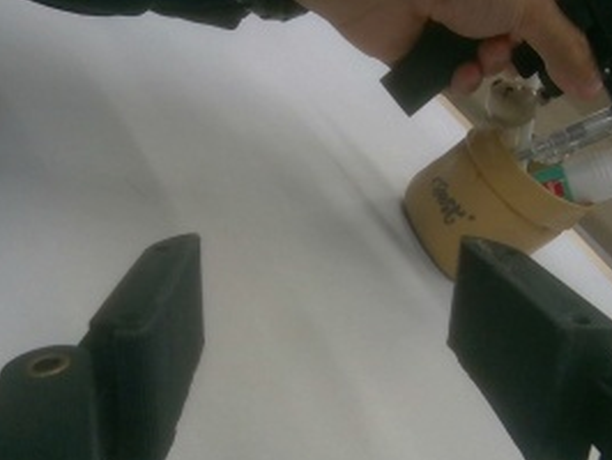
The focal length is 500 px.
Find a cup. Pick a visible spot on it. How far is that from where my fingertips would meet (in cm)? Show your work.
Where the fingertips would meet: pixel (321, 266), depth: about 11.2 cm
Cup: pixel (475, 196), depth: about 27.5 cm
Ahead = object depth - fingertip depth = 27.5 - 11.2 = 16.3 cm
Right of the fingertips: about 9.8 cm
Down from the fingertips: about -2.9 cm
Straight-line distance = sqrt(ahead^2 + right^2 + down^2) = sqrt(16.3^2 + 9.8^2 + (-2.9)^2) = 19.2 cm
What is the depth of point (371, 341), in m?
0.231
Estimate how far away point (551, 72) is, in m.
0.227
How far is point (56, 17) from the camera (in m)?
0.278
